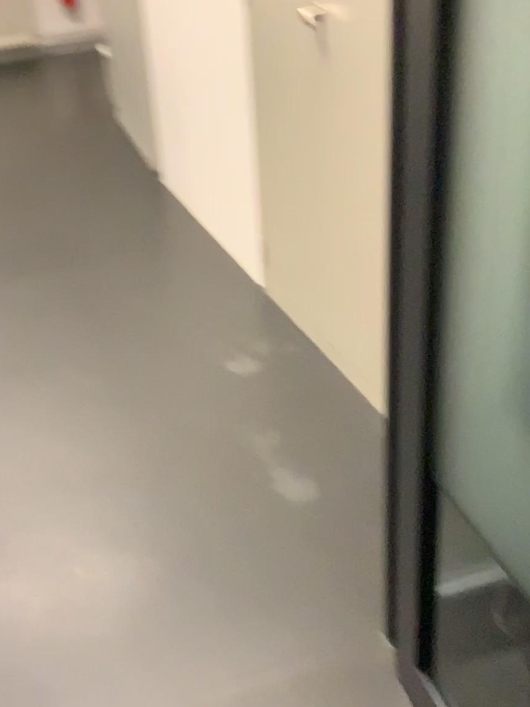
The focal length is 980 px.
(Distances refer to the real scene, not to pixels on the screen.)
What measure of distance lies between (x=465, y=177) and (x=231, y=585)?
1161 mm

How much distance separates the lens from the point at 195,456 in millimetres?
2558

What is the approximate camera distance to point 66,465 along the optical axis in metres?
2.55

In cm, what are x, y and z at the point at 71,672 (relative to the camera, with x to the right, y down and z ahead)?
(-38, 63, 190)

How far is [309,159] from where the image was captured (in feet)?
9.45

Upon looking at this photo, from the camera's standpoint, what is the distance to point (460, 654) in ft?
6.13

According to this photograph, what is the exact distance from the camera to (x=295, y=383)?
9.44ft

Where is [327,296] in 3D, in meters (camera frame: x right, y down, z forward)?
(0.19, -0.17, 2.95)

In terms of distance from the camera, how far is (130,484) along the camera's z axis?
2.46 metres

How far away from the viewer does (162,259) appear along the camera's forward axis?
3825 mm

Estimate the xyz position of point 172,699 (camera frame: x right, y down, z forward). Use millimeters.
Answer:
(-176, 657, 1820)

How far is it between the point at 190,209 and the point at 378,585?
8.36 ft

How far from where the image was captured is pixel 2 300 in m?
3.56

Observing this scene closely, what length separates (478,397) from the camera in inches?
53.6

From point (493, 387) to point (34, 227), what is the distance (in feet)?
10.8

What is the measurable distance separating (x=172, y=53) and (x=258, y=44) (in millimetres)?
1146
